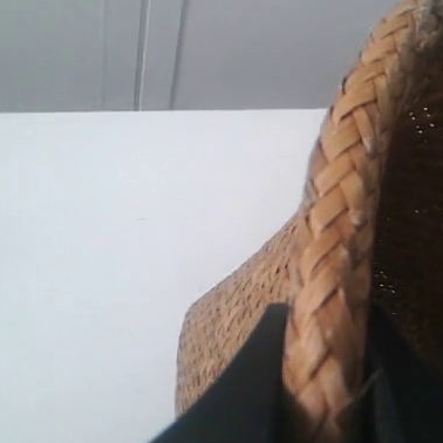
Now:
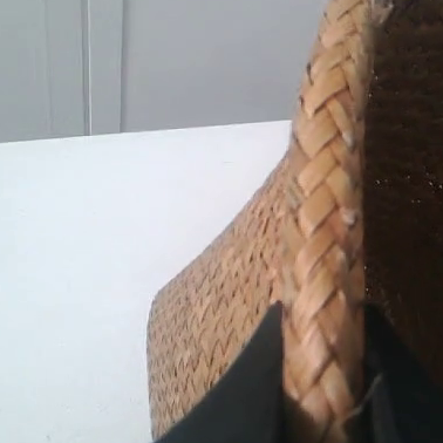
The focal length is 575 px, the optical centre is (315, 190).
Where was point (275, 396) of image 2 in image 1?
on the gripper
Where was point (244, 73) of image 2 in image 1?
[313, 36]
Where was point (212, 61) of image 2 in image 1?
[281, 21]
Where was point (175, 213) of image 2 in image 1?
[233, 218]
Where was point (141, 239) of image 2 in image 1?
[195, 248]
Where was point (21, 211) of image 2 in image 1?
[71, 201]
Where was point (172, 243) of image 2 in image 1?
[229, 255]
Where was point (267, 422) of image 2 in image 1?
on the gripper
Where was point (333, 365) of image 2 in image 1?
moved
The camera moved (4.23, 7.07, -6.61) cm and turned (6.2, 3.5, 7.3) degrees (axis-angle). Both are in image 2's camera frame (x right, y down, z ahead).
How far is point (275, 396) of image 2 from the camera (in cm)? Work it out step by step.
Match in image 1: it moves with the camera, so can't triangulate
Estimated depth ≈ 8.2 cm
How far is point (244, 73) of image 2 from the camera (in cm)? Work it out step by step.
Match in image 1: (313, 36)
Lens distortion: small
With the camera's turn undone = (313, 36) rotated by (-6.2, -3.5, -7.3) degrees = (263, 104)
Parallax in y = 104 − 73 = 31 px
Pixels from centre = 104 − 190 = -86 px
Depth = (focal length × move down − pixels from centre × move ahead) ÷ parallax = (575 × 7.07 − (-86) × (-6.61)) ÷ 31 = (4065.25 − 568.46) ÷ 31 = 3496.79 ÷ 31 = 112.8 cm
